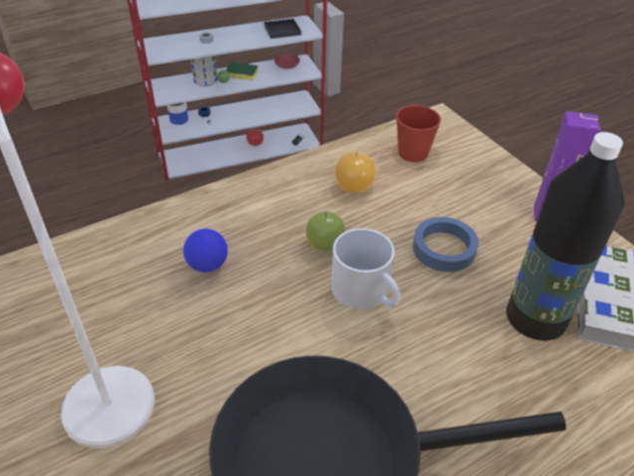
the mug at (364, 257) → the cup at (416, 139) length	28.3 cm
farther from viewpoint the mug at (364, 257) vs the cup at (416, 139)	The cup
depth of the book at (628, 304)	89.7 cm
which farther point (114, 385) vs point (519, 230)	Point (519, 230)
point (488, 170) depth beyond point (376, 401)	37.5 cm
